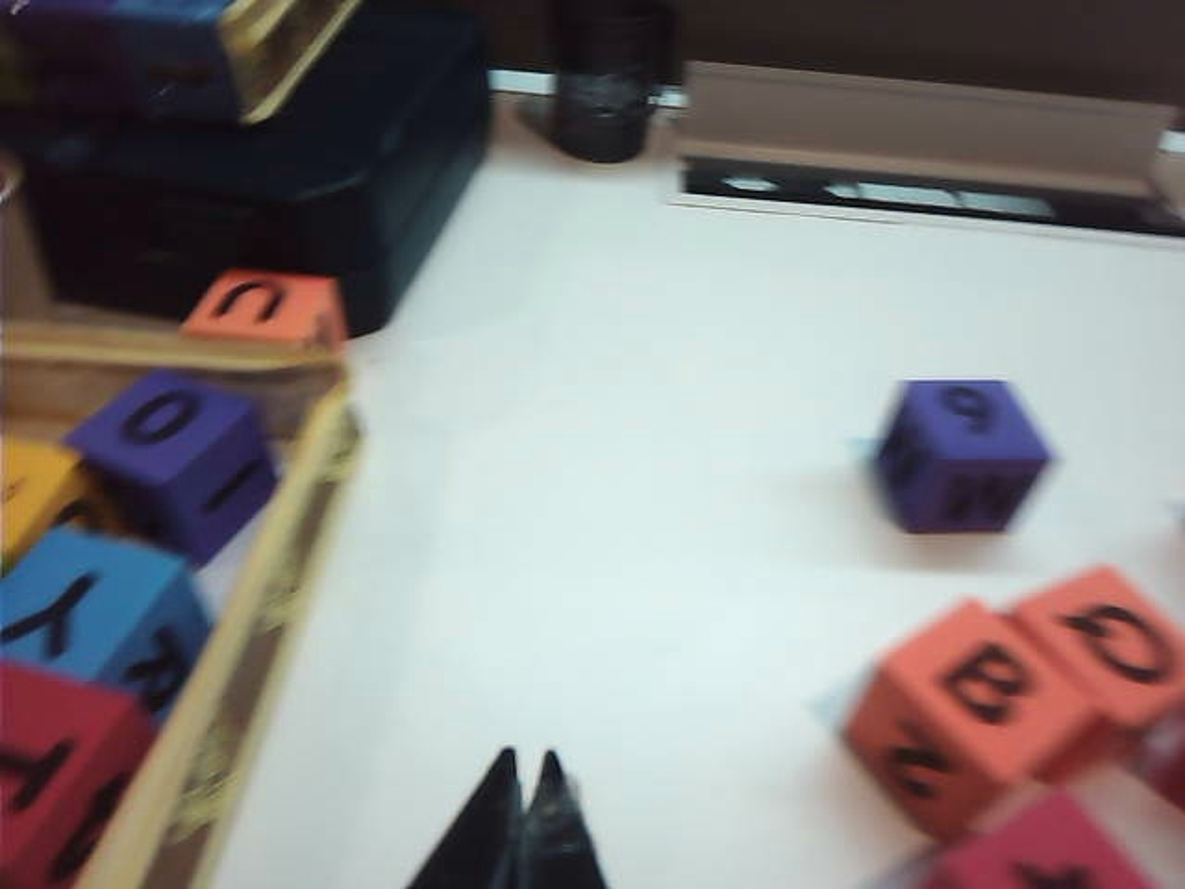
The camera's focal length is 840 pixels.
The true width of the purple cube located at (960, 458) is 7.5 cm.
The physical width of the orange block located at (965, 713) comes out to 7.0 cm.
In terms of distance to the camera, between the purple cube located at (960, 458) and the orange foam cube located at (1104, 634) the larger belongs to the purple cube.
